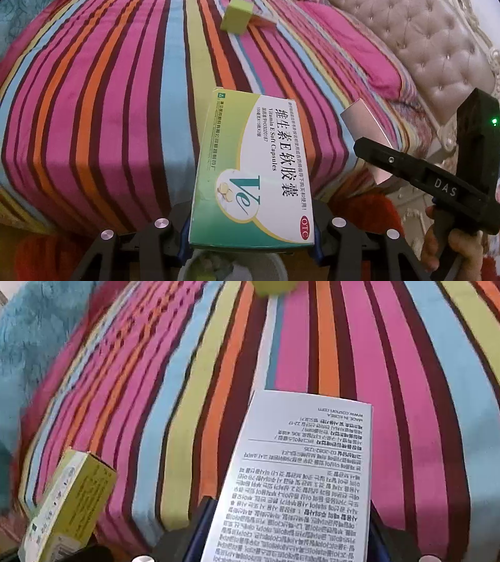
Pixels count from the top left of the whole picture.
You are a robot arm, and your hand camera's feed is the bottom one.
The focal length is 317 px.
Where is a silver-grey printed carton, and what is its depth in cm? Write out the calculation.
Position in the image: (292, 522)
Endpoints: (216, 503), (369, 523)
Apparent size = √((369 - 216)² + (523 - 503)²) = 154 px
Physical size ≈ 4.7 cm
Depth = focal length · physical size / apparent size = 317 · 4.7 / 154 = 9.7 cm
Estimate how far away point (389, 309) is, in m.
0.27
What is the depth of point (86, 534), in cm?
13.6
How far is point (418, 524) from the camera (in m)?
0.17
